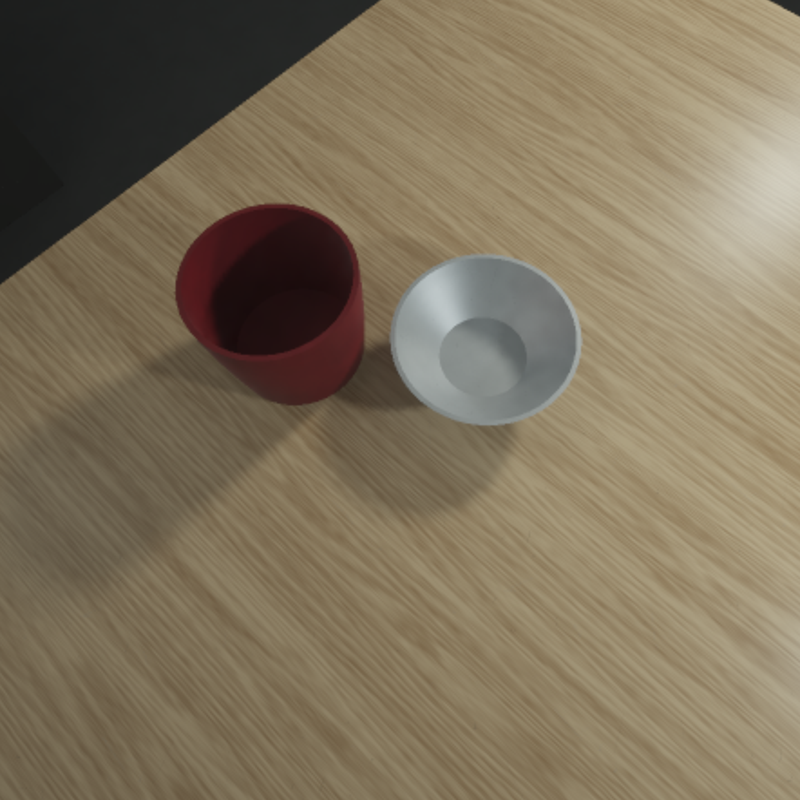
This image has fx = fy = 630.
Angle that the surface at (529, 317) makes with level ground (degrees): 48
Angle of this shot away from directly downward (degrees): 21
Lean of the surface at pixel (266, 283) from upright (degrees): 6
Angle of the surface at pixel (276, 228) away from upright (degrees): 3
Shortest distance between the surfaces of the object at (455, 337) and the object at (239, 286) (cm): 2
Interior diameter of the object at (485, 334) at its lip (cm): 15
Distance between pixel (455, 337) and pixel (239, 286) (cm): 19
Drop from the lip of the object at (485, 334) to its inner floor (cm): 4
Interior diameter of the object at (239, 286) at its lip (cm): 13
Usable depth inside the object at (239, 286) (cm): 11
